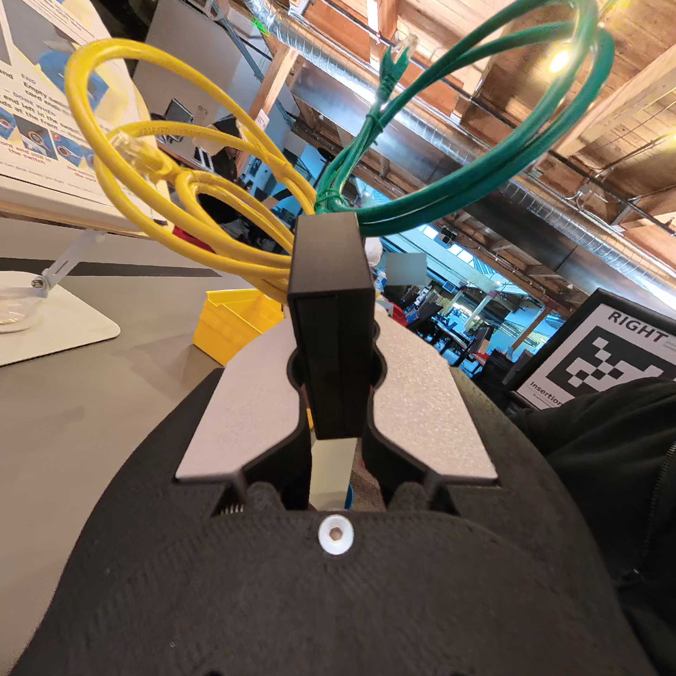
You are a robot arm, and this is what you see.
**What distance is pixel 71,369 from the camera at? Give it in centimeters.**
33.6 cm

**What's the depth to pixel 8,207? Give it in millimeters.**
253 mm

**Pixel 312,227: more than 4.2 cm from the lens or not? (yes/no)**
Yes

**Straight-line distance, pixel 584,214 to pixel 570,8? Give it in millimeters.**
1976 mm

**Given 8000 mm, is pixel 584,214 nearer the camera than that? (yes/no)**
Yes

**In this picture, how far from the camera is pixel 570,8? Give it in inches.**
88.6 in

